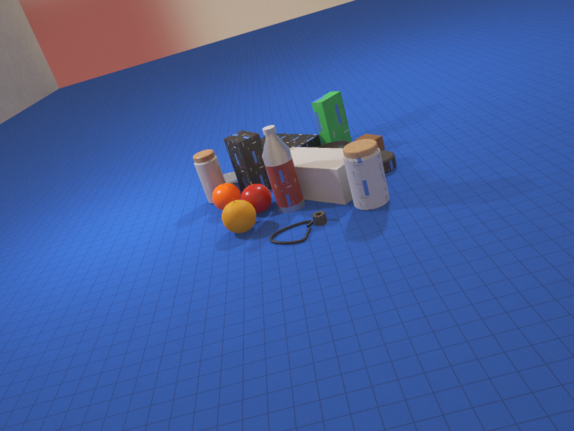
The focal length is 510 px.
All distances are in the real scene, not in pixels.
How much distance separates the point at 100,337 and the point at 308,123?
114.9 centimetres

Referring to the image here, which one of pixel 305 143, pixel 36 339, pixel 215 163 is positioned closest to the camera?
pixel 36 339

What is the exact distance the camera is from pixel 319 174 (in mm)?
1216

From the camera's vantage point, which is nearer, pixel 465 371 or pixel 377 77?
pixel 465 371

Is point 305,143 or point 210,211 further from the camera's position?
point 305,143

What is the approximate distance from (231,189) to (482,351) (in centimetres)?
79.6

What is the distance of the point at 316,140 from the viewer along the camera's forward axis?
1.524 meters

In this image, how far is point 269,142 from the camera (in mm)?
1194

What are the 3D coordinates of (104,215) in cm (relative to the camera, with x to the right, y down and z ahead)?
(-56.8, 0.1, 159.3)

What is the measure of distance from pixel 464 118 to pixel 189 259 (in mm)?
901

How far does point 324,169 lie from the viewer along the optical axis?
3.923 ft

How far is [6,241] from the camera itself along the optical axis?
163.2 cm

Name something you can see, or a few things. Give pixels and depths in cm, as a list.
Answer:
- bottle (281, 172): 120.9 cm
- box (247, 159): 135.7 cm
- jar (209, 172): 138.3 cm

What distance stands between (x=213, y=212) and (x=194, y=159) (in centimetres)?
15.2

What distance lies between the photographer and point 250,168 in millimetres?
1367

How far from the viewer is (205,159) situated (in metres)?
1.370

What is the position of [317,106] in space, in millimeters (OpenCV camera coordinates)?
(88, -315, 1485)

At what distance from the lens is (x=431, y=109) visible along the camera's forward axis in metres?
1.649
